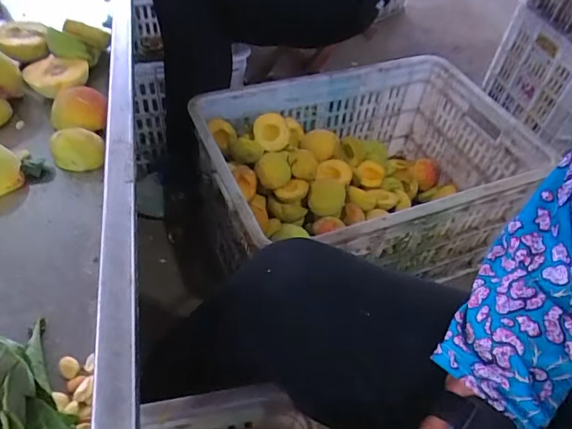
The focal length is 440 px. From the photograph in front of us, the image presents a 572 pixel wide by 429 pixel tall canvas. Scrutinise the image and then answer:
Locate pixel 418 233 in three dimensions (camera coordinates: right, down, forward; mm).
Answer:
(208, 30, 692)

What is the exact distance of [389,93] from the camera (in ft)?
3.215

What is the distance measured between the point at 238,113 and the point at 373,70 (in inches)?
11.99

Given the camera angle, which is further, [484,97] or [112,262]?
[484,97]

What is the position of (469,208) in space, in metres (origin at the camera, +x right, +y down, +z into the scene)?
(0.295, -0.010, 0.709)

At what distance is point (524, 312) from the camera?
32.0cm

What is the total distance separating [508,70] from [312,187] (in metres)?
0.947

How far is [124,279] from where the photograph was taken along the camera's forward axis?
29.6 centimetres

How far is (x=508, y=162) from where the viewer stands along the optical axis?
0.833 meters

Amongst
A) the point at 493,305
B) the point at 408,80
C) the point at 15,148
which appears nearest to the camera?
the point at 493,305

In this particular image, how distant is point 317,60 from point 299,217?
603 millimetres

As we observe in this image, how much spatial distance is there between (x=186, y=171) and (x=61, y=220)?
0.461 m

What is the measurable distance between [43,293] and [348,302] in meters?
0.240

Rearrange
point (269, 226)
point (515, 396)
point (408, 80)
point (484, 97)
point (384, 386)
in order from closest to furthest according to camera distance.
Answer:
point (515, 396) < point (384, 386) < point (269, 226) < point (484, 97) < point (408, 80)

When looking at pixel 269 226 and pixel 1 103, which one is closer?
pixel 1 103

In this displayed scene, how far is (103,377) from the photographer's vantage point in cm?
24.9

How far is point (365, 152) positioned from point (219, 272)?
0.421m

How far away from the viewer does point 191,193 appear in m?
0.881

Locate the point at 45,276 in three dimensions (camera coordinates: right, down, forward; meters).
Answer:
(-0.189, 0.049, 0.347)

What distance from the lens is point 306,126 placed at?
939mm

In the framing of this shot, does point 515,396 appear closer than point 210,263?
Yes

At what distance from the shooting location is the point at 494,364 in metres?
0.314

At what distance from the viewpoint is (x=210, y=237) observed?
87.4cm
